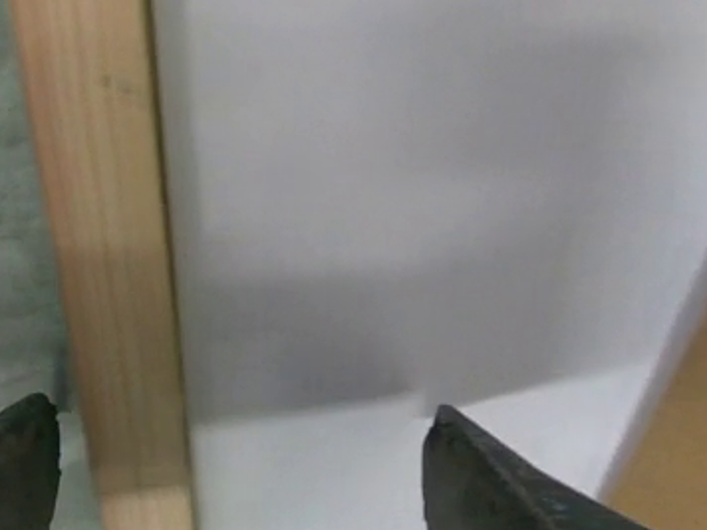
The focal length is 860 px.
> whether the spot at pixel (439, 108) is farther from the viewer than the spot at pixel (568, 471)
no
> Camera distance of the spot at pixel (4, 368)? (Unit: inches)
approximately 5.7 inches
> Taking 2 inches as the threshold, is the spot at pixel (235, 8) beyond it from the camera?
yes
> Find the distance between the spot at pixel (668, 26) and the camera. (Unit: inches)
approximately 5.3 inches
> How far off is the spot at pixel (439, 108) from the spot at pixel (54, 370)? (Unit: inches)
approximately 3.1 inches
> Can you tell how far the spot at pixel (54, 370) is from the camera? (Unit: inches)
approximately 5.8 inches
